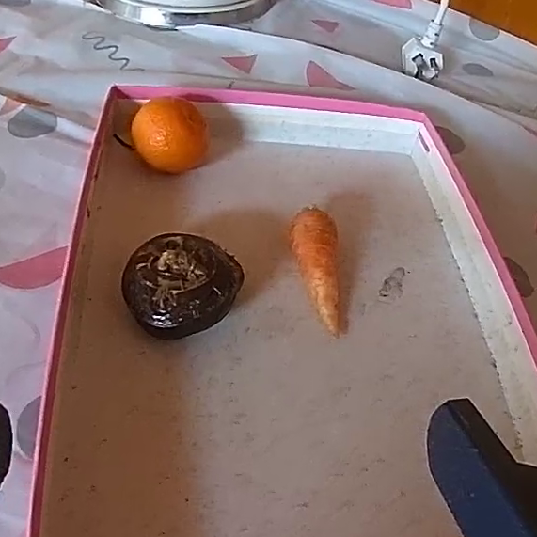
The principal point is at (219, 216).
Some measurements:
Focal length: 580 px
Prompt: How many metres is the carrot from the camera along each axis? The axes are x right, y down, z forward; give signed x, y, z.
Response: (0.044, 0.011, 0.247)

